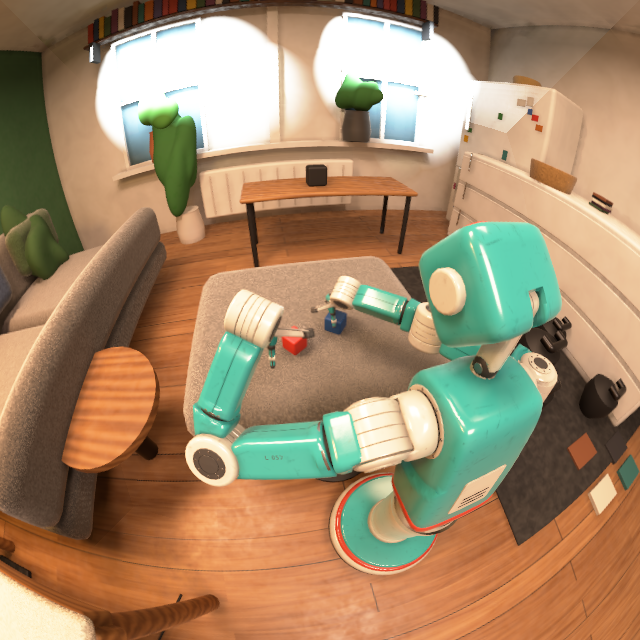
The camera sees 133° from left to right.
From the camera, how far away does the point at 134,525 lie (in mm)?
735

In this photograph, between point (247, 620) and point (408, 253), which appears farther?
point (408, 253)

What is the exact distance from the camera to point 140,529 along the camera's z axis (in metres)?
0.729

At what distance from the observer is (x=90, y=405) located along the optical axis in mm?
697

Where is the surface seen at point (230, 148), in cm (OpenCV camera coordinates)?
(-86.3, -165.4, 221.4)

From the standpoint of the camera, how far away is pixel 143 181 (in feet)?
7.548

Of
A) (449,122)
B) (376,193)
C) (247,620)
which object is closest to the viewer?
(247,620)

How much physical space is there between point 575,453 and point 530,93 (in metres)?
2.641

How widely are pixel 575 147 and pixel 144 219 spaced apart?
3.540 metres

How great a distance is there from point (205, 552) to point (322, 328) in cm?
95.9

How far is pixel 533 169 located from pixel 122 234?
274.4 cm

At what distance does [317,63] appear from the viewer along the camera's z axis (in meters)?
1.886

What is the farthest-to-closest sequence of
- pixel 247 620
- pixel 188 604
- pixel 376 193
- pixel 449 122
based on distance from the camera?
pixel 449 122 → pixel 376 193 → pixel 247 620 → pixel 188 604

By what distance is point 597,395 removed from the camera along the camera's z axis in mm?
929

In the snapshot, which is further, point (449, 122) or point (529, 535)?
point (449, 122)

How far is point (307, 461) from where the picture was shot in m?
0.307

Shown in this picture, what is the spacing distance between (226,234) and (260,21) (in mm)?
2302

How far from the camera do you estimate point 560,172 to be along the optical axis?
1180 millimetres

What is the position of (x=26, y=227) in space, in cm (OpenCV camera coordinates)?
(-202.0, -63.7, 104.2)

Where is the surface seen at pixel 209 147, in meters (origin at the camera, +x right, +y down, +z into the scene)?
(-1.126, -1.758, 2.280)

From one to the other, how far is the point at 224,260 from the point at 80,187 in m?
2.183

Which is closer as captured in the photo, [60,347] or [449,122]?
[60,347]

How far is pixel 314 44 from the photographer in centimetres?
173.2
